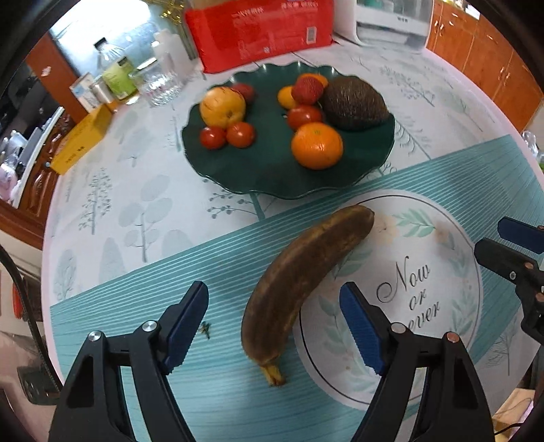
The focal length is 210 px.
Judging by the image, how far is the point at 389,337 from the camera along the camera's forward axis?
0.067 meters

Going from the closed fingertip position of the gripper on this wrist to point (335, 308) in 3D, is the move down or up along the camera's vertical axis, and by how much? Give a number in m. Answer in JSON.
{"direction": "down", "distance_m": 0.025}

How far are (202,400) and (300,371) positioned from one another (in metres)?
0.092

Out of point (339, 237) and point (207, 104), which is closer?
point (339, 237)

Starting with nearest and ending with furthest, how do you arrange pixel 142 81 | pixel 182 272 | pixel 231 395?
1. pixel 231 395
2. pixel 182 272
3. pixel 142 81

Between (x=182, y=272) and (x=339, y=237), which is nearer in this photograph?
(x=339, y=237)

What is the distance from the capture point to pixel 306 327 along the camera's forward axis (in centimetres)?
14.6

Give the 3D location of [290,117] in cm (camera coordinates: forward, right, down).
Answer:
(18.7, 2.0, -11.3)

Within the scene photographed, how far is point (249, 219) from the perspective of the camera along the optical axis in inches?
7.28

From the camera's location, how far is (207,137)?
0.641ft

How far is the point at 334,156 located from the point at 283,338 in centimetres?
14.9

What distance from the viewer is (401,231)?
6.34 inches

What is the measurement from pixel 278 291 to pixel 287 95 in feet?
0.667

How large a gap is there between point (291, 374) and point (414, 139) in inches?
11.08

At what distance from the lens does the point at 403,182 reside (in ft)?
0.580

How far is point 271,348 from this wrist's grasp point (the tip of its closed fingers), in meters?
0.044

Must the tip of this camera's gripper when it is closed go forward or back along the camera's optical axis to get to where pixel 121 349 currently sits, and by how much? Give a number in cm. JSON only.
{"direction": "back", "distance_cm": 7.2}

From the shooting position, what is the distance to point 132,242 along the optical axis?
7.71 inches

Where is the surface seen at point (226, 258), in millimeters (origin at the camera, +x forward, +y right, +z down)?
(175, -38, 24)

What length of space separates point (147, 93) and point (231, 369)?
0.423m

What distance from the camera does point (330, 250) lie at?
0.446ft

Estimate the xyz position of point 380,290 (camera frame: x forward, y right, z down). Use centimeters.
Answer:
(14.7, 8.8, 4.8)

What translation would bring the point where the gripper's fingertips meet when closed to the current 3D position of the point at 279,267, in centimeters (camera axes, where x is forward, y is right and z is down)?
(0.3, 0.6, -1.1)

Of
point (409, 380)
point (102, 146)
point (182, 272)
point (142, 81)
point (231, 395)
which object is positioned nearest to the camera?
point (409, 380)

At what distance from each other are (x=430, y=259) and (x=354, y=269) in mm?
78

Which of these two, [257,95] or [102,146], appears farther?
[102,146]

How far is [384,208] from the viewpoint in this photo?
6.71 inches
